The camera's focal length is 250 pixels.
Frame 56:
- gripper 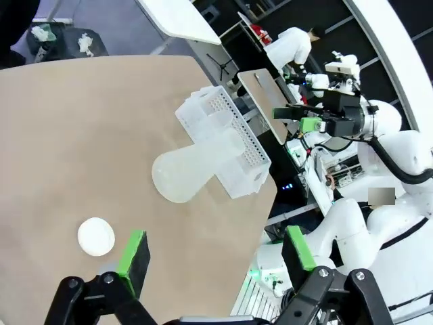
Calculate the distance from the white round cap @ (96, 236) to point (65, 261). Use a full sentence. The distance from the white round cap @ (96, 236) to point (65, 261) is 5.6 cm.
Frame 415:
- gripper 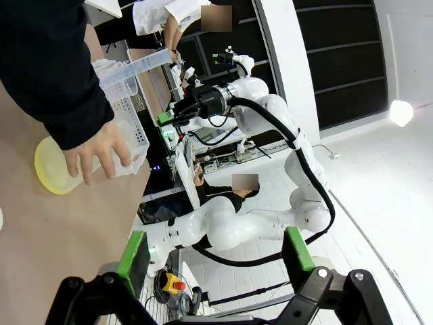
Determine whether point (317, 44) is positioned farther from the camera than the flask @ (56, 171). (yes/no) yes
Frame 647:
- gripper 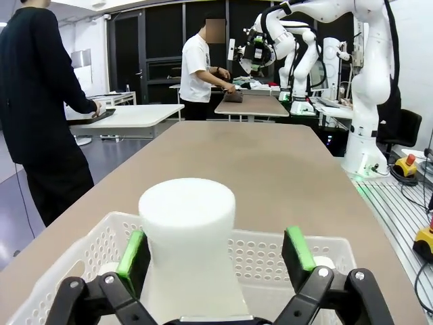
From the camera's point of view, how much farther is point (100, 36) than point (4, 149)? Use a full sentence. The depth of point (100, 36) exceeds that of point (4, 149) by 124.6 cm.
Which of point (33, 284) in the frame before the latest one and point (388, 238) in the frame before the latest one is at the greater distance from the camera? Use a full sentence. Out of point (33, 284) in the frame before the latest one and point (388, 238) in the frame before the latest one, the one further from the camera is point (388, 238) in the frame before the latest one.
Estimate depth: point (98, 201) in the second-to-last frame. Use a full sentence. Point (98, 201) in the second-to-last frame is at a depth of 49.2 cm.
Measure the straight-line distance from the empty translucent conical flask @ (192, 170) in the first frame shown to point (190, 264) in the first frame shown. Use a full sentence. distance from the empty translucent conical flask @ (192, 170) in the first frame shown to point (190, 264) in the first frame shown is roughly 16.9 cm
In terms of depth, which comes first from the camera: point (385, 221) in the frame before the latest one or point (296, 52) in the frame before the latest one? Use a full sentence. Out of point (385, 221) in the frame before the latest one and point (296, 52) in the frame before the latest one, closest to the camera is point (385, 221) in the frame before the latest one.
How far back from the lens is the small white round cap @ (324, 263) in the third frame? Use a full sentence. The small white round cap @ (324, 263) in the third frame sits 10.3 cm from the camera.
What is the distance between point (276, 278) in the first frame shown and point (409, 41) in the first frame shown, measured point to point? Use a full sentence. A string stretched from point (276, 278) in the first frame shown to point (409, 41) in the first frame shown would measure 422.7 cm.
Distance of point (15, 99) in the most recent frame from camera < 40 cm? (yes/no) no
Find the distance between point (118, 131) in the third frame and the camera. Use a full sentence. Relative to the camera, point (118, 131) in the third frame sits at a depth of 114.8 cm.
